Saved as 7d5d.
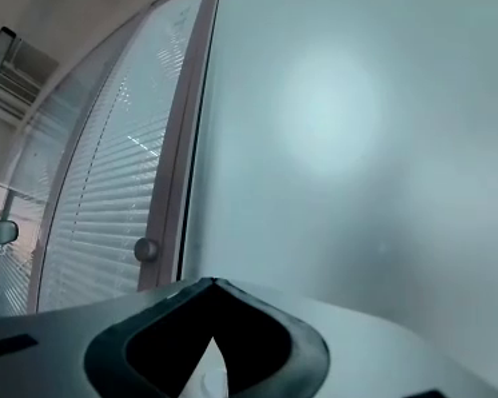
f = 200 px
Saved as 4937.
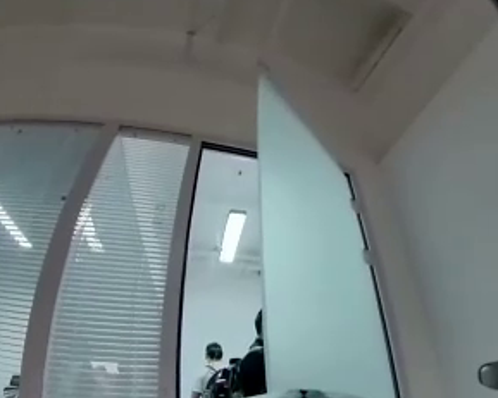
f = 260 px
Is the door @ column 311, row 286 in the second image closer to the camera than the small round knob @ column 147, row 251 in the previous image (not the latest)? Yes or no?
No
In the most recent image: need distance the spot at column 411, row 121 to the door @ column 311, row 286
About 57 inches
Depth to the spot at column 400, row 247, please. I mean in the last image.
About 49 inches
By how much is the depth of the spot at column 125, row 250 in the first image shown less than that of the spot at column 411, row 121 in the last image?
47 inches
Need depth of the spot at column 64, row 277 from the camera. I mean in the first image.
About 12 inches
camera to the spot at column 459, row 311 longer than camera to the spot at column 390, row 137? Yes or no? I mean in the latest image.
No
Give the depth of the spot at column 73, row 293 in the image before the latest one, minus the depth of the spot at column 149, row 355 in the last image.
-18 inches
